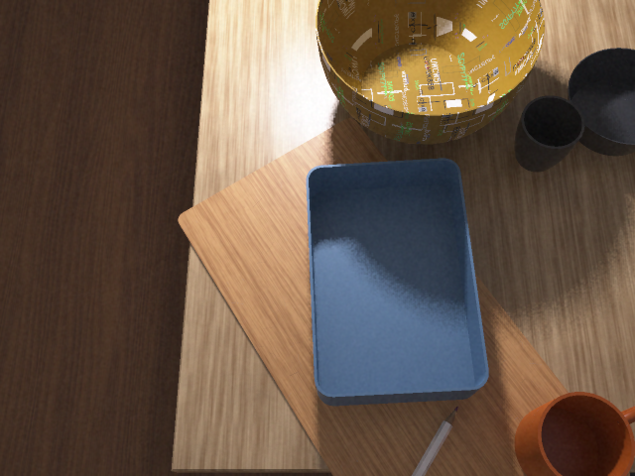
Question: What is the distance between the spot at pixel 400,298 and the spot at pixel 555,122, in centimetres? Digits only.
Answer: 26.3

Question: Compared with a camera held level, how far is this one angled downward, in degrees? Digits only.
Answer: 68

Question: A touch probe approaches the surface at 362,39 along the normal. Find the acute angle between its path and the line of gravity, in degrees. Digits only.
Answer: 53

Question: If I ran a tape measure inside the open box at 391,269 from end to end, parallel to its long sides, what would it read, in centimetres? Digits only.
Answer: 23.3

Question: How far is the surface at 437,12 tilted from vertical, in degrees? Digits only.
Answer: 36

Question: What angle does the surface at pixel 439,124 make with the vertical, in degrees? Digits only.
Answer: 2

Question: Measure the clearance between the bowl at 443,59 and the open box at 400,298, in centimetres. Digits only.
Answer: 1.8

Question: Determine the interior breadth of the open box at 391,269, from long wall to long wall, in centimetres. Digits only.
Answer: 15.4

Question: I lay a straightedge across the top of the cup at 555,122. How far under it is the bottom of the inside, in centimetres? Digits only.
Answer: 6.3

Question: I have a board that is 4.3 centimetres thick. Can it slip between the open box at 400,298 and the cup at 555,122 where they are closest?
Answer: yes

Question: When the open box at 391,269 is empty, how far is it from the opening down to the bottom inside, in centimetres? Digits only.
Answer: 5.6

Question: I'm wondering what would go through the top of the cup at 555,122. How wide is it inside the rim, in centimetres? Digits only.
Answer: 5.9

